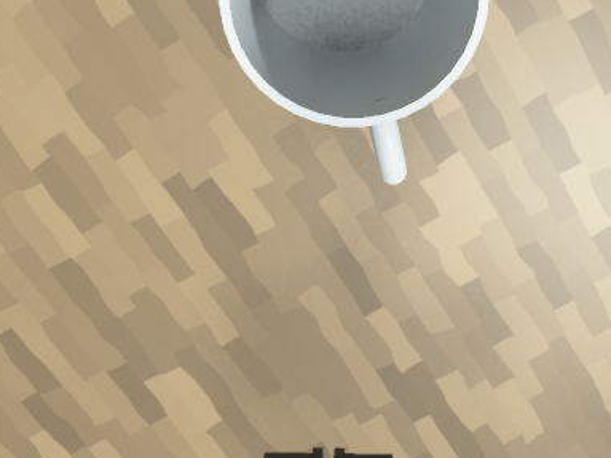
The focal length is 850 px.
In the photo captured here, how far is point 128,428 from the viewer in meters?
0.446

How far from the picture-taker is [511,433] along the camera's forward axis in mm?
447

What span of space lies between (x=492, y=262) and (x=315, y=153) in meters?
0.101

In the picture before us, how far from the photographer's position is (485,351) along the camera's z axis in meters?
0.427

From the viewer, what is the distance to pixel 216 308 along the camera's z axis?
1.369 feet

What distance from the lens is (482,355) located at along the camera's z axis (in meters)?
0.428

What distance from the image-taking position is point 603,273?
0.409 m

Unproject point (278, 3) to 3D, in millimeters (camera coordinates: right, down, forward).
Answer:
(-11, -94, 353)

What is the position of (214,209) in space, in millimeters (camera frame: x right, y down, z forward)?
(-42, -9, 396)

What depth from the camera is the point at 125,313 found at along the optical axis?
0.419 m

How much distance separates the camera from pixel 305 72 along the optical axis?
312 millimetres

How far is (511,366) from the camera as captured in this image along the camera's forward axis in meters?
0.430

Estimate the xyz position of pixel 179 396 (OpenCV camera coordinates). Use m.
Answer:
(-0.063, 0.083, 0.438)
